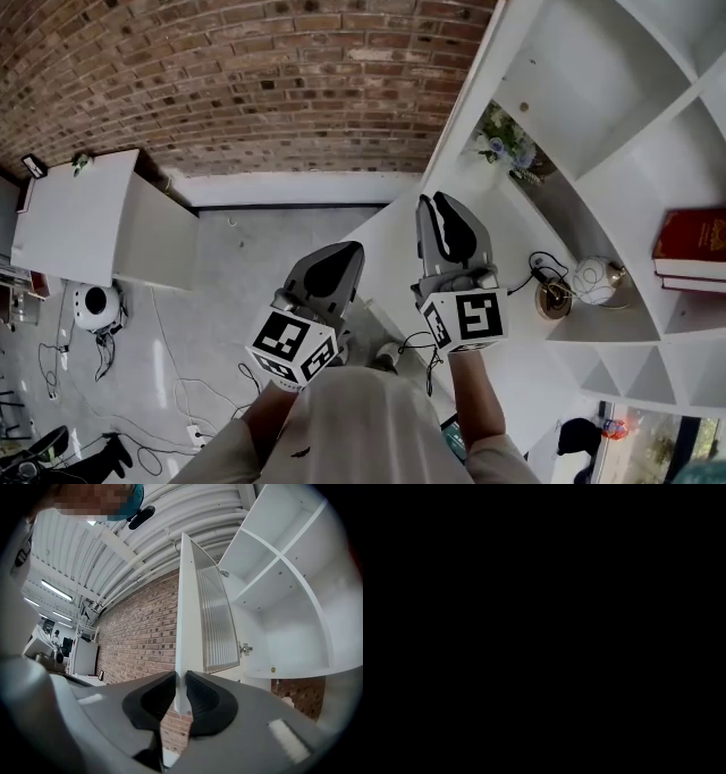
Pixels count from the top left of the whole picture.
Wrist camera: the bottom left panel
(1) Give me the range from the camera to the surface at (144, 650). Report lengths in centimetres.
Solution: 86.2 centimetres
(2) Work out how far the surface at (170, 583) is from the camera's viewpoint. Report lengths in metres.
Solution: 1.058 metres
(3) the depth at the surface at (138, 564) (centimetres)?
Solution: 119.7 centimetres
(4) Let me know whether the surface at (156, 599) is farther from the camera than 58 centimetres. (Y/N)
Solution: Y
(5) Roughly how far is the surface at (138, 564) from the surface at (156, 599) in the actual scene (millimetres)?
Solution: 873 millimetres
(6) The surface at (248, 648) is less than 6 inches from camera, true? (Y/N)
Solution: N
